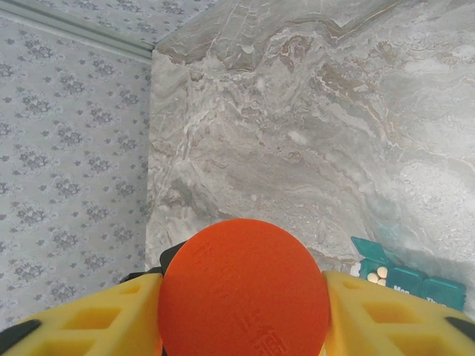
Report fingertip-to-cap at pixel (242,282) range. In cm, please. Around 1.3 cm
